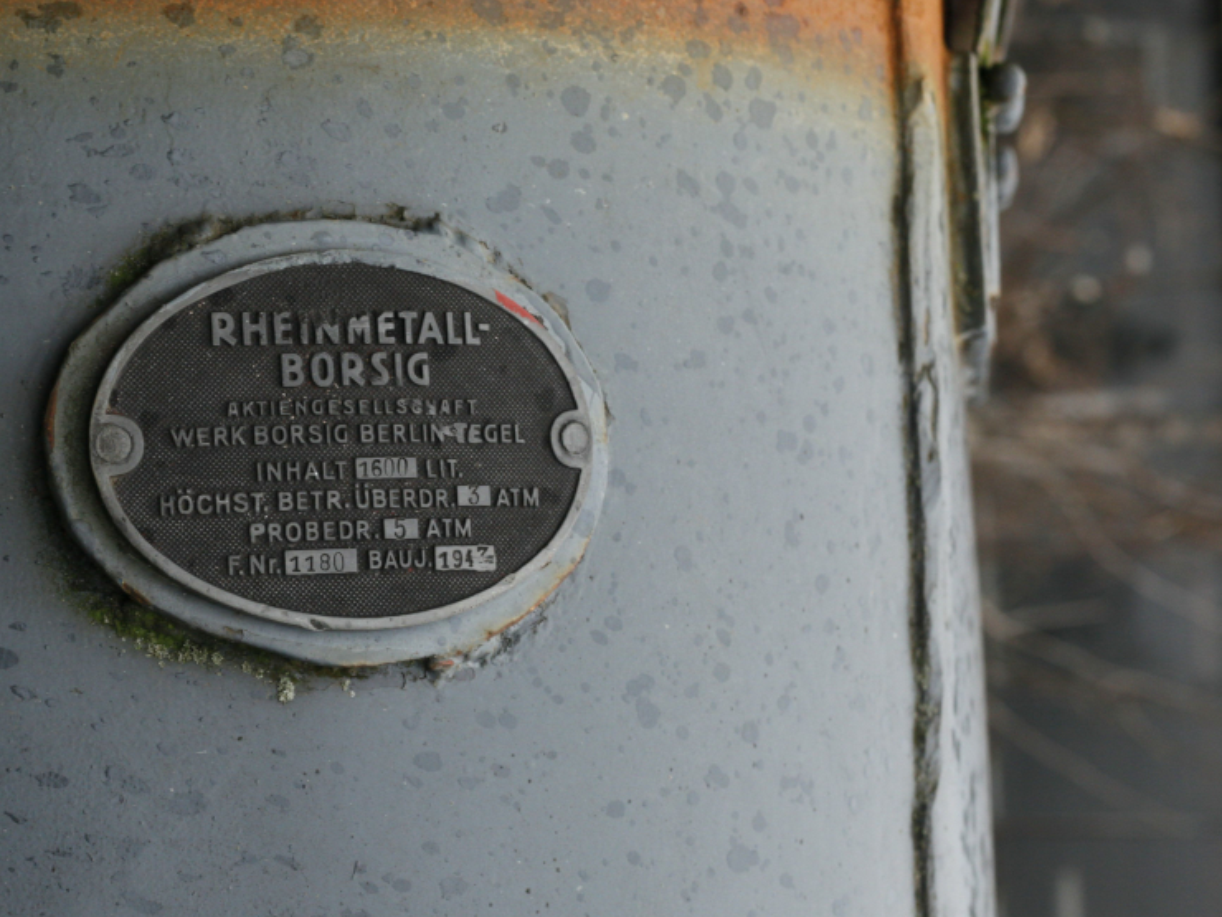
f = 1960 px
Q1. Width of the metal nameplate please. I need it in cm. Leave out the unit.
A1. 15.5

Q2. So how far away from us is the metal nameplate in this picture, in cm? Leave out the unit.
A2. 60.5

